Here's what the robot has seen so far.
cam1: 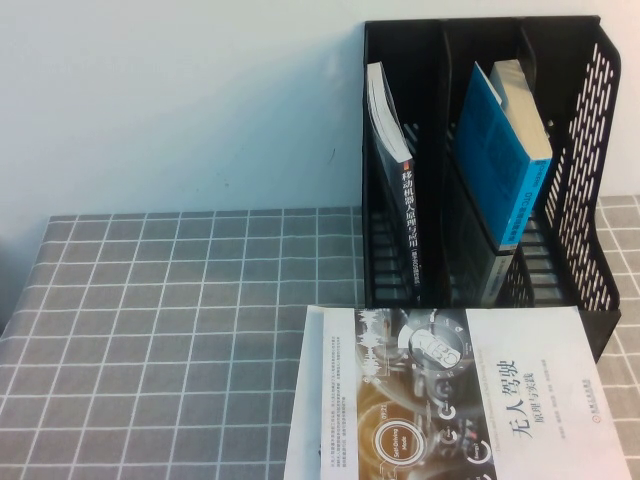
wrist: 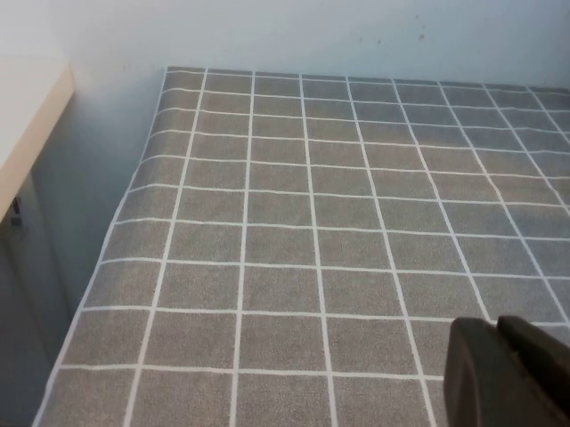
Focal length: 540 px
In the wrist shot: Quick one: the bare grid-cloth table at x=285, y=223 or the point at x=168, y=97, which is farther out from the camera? the point at x=168, y=97
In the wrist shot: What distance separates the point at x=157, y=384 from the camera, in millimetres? 269 mm
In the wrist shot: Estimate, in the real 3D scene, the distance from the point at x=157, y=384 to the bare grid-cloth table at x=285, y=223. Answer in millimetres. 144 mm
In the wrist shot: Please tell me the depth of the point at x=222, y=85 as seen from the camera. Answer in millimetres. 522 mm
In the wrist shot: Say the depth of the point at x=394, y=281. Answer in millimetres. 334 mm
